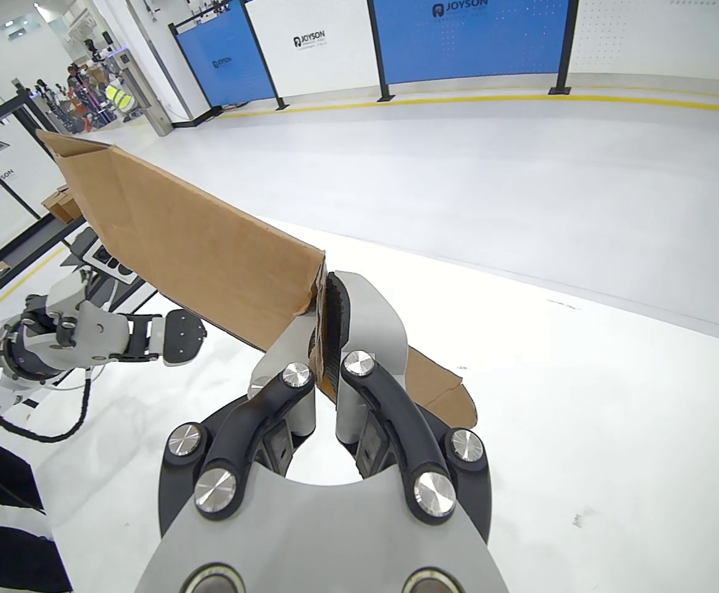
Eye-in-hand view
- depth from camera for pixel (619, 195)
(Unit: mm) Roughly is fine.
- Approx. 1349 millimeters
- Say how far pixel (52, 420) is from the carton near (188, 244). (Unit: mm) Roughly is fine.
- Approx. 568 millimeters
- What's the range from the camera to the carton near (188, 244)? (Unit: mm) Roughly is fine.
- Approx. 114 millimeters
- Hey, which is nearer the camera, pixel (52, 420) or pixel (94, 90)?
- Pixel (52, 420)
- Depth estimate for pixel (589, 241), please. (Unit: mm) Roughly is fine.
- Approx. 1232 millimeters
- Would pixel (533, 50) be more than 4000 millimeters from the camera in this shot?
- No
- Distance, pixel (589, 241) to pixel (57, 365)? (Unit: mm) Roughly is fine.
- Approx. 1593 millimeters
